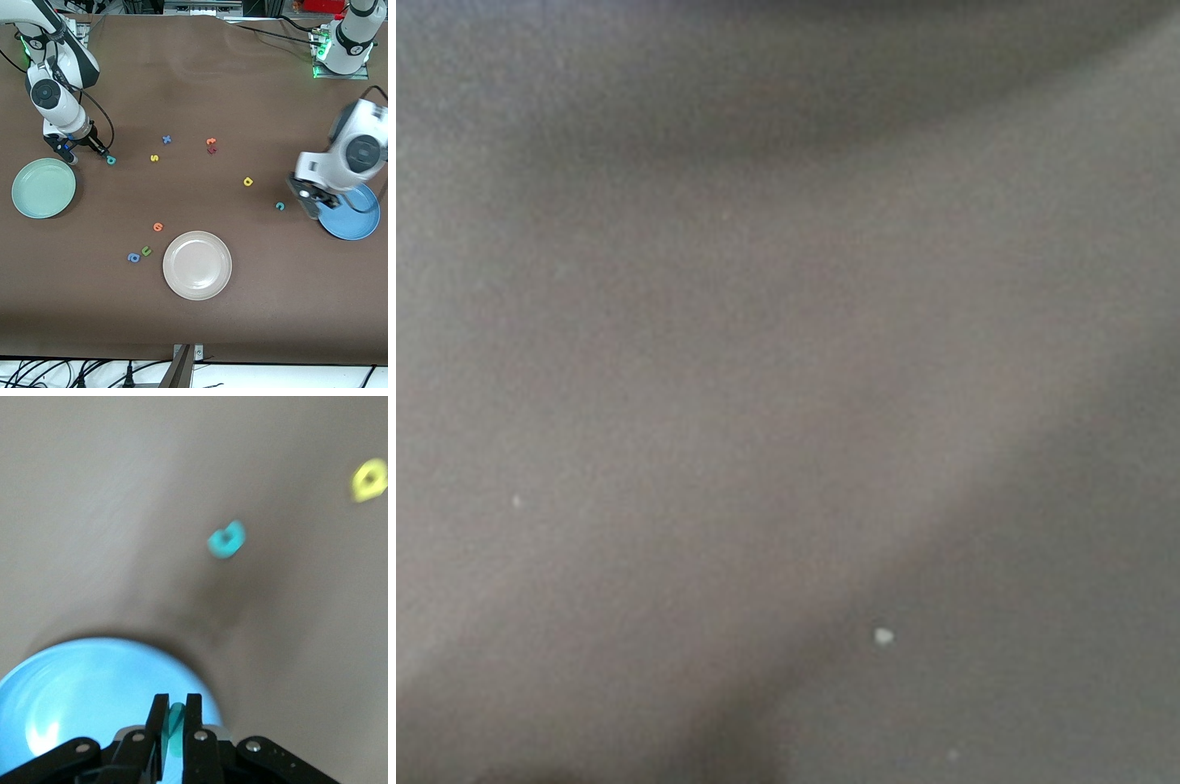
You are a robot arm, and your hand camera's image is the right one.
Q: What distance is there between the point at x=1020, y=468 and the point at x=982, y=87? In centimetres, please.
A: roughly 4.4 cm
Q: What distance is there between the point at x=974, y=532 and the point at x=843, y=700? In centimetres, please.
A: roughly 2.7 cm
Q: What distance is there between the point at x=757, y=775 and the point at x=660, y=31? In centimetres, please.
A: roughly 9.1 cm
